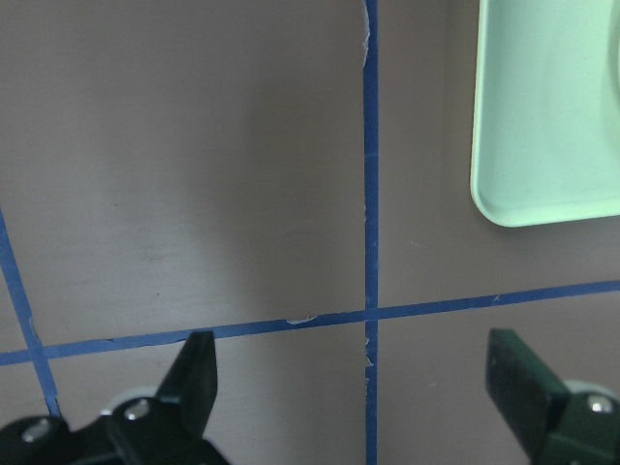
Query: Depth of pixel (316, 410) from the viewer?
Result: About 361 millimeters
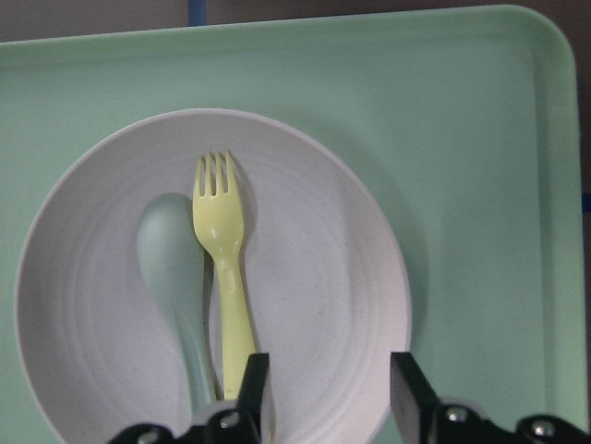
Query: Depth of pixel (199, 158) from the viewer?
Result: About 226 millimeters
